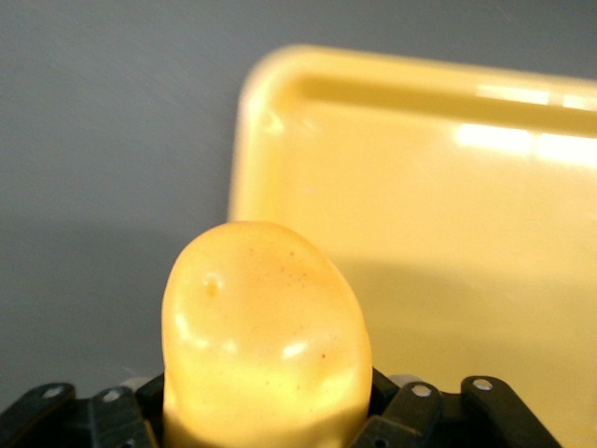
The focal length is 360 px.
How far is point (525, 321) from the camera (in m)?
0.253
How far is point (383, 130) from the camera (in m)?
0.240
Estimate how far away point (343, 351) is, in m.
0.103
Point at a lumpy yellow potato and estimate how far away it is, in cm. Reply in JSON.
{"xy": [266, 336], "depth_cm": 9.5}
